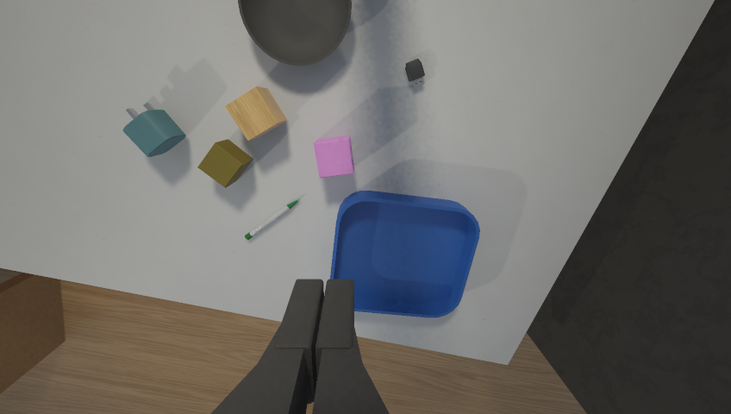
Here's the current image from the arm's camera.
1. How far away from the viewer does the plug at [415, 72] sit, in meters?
0.349
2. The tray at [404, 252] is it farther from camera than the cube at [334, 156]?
yes
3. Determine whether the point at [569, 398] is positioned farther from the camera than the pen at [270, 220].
yes
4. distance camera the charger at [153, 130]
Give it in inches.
13.1
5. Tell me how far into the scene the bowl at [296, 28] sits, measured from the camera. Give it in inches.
13.2
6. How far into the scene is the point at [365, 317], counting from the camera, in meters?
0.482
